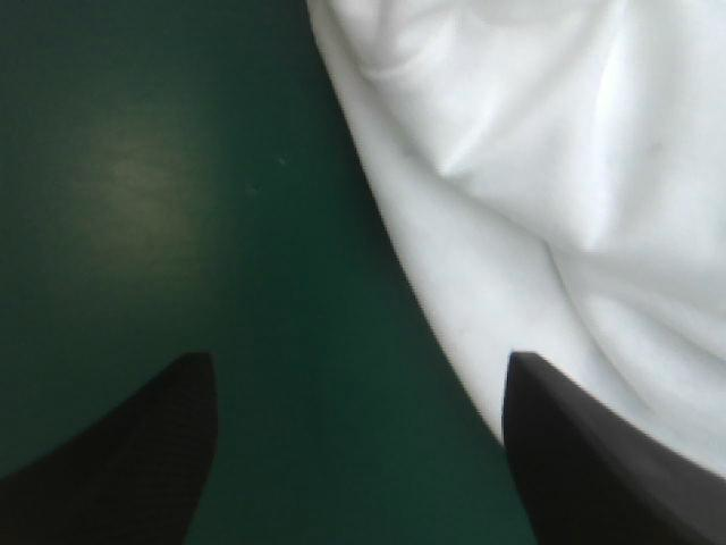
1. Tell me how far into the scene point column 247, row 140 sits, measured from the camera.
Point column 247, row 140 sits about 17.1 cm away.
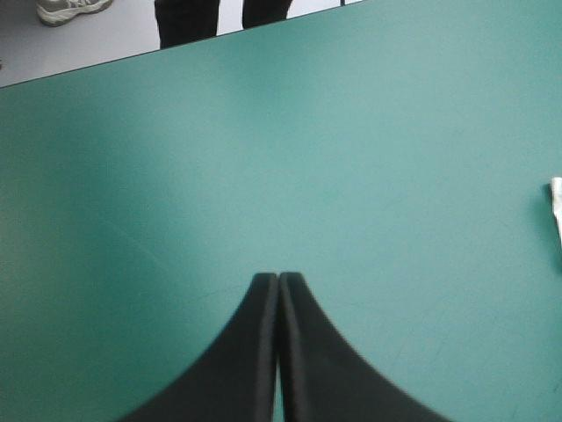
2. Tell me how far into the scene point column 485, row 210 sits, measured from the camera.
Point column 485, row 210 sits about 49.5 cm away.
